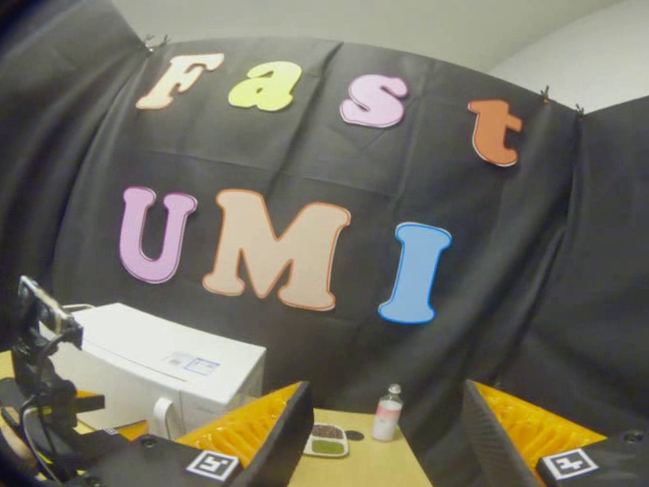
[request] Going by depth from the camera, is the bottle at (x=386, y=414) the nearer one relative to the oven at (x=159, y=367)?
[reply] no
